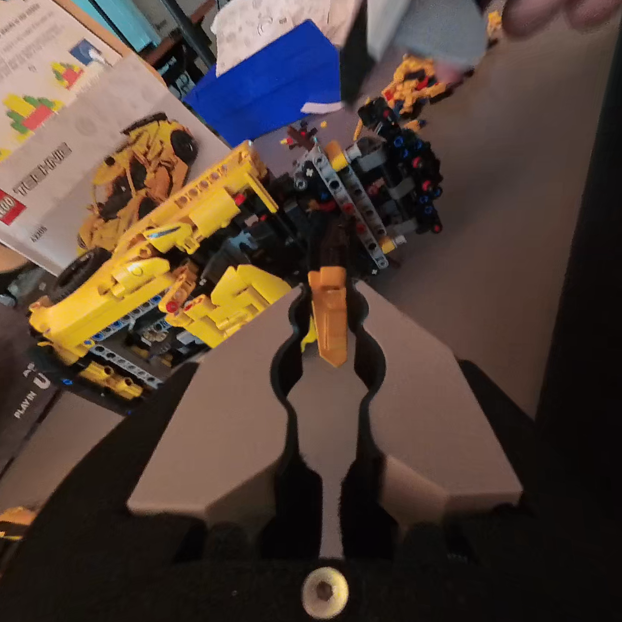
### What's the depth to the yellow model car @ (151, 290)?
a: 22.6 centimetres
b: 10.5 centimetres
a: 22.6 centimetres

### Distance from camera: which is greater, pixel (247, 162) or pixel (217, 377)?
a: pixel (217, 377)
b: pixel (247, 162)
b: pixel (247, 162)

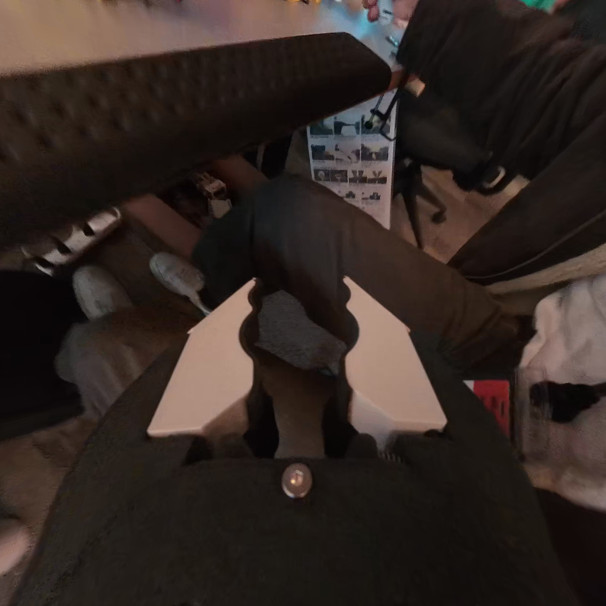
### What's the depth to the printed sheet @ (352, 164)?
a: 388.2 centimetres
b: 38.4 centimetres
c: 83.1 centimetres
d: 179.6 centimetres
c: 83.1 centimetres

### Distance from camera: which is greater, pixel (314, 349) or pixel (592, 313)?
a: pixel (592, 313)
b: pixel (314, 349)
b: pixel (314, 349)

